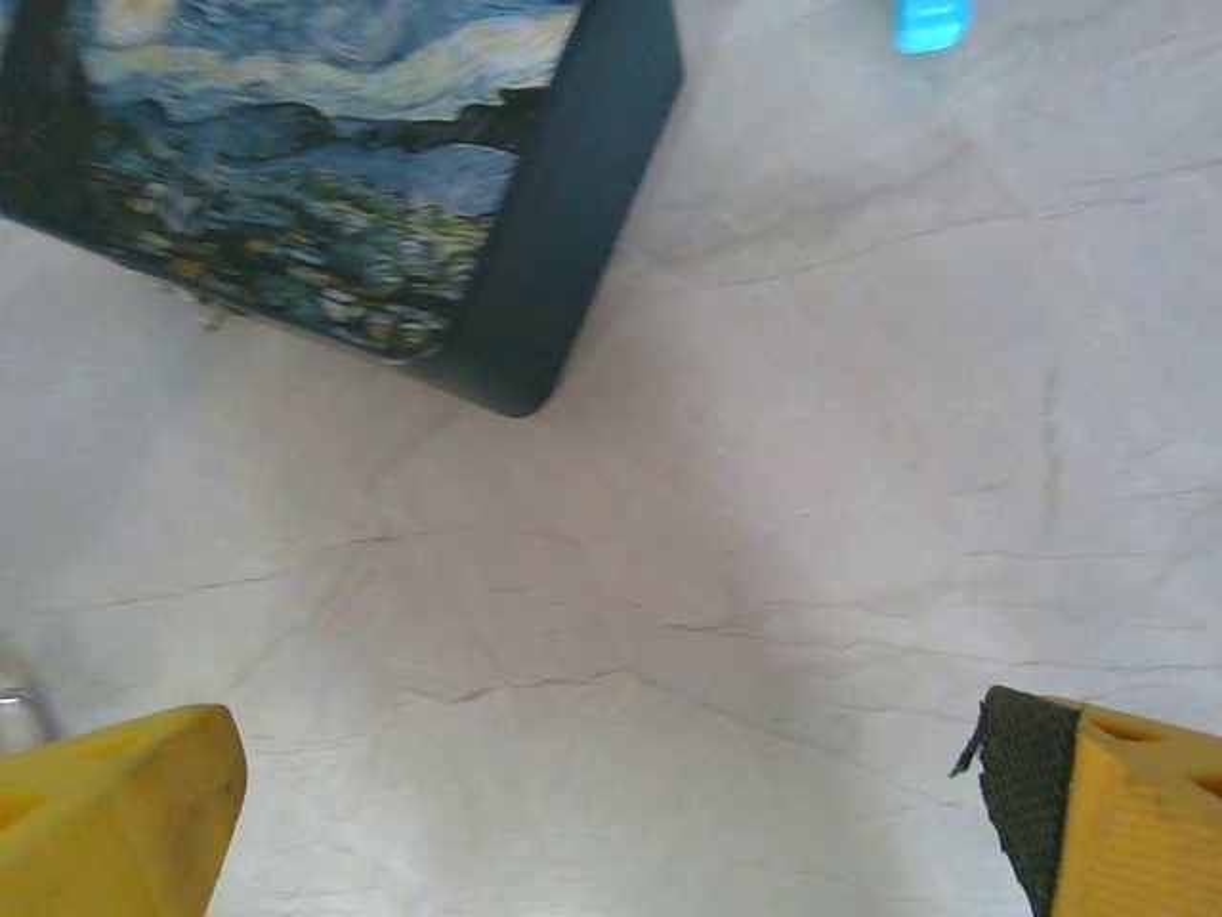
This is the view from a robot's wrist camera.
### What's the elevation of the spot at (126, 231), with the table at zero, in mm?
Around 75 mm

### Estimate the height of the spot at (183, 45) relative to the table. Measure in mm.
Around 76 mm

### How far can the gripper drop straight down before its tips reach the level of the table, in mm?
Around 116 mm

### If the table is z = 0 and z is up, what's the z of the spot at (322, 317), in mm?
Around 75 mm

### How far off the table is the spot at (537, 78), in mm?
Around 75 mm

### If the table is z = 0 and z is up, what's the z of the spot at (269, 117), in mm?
Around 75 mm

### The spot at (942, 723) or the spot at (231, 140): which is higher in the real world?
The spot at (231, 140)

